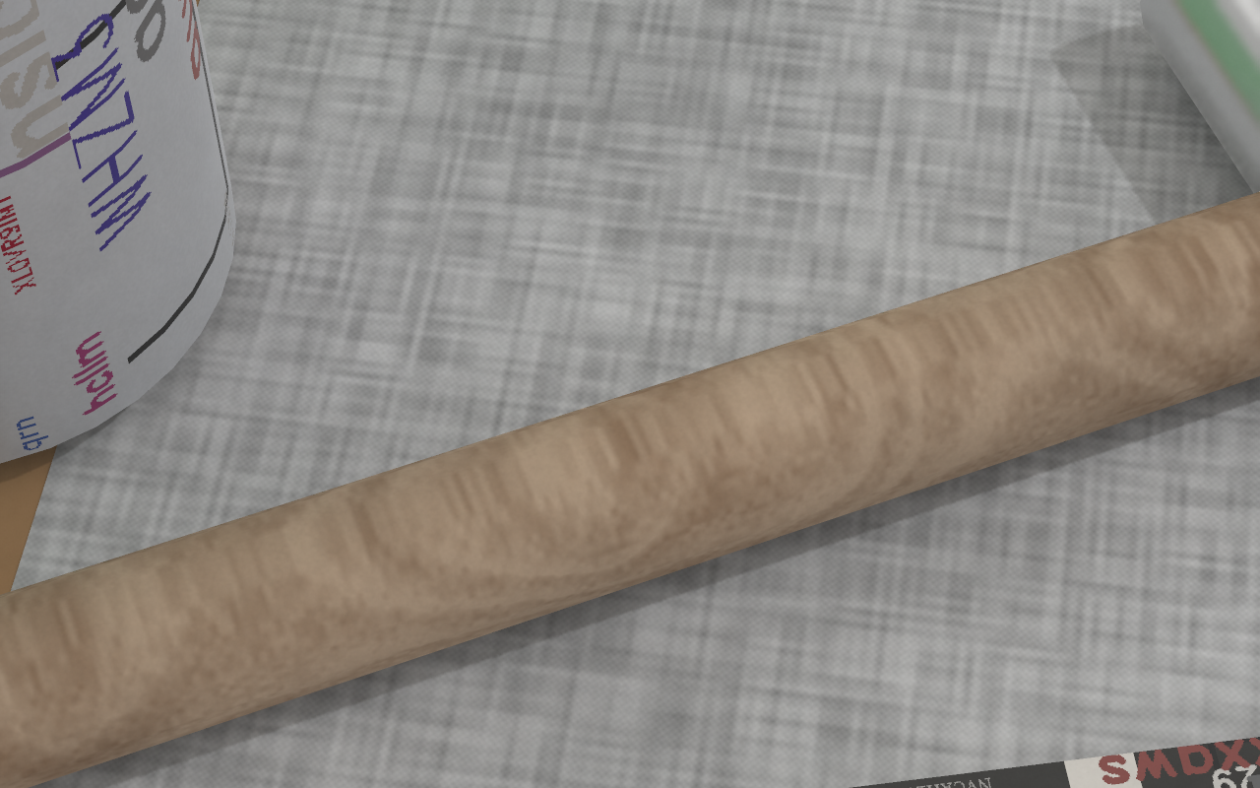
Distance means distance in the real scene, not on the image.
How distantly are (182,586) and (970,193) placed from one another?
14.0cm

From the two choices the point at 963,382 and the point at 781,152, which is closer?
the point at 963,382

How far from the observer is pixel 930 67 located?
1.508 feet

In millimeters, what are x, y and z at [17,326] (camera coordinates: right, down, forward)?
(-81, -9, 389)

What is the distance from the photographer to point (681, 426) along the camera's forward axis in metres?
0.389

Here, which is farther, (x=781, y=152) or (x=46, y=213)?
(x=781, y=152)

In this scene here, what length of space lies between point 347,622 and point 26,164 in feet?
0.233

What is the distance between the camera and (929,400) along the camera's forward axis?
39.4 centimetres

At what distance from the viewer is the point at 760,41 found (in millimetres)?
463

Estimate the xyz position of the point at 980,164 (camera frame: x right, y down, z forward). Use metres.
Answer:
(0.053, -0.035, 0.448)

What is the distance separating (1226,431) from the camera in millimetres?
419

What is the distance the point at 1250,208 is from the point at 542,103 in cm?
11.2

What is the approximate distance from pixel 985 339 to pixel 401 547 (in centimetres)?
8.4

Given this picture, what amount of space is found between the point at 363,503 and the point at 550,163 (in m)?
0.086

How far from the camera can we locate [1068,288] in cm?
40.2

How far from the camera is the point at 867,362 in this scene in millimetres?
395

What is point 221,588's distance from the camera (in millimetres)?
375

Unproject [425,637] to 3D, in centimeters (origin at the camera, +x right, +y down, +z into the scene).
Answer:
(-2.7, 3.2, 38.4)

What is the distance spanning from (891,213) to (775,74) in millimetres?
33

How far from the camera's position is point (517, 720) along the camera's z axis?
393 millimetres
